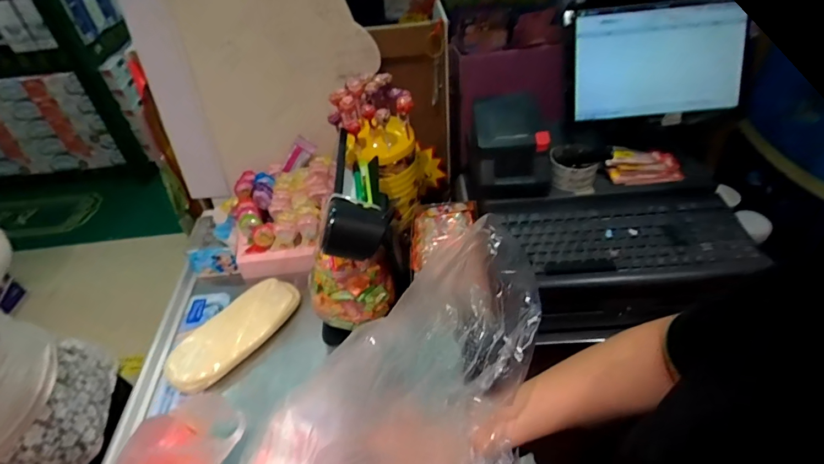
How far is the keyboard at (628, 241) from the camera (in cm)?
70.8
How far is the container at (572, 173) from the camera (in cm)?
77.0
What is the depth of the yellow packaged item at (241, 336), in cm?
76.3
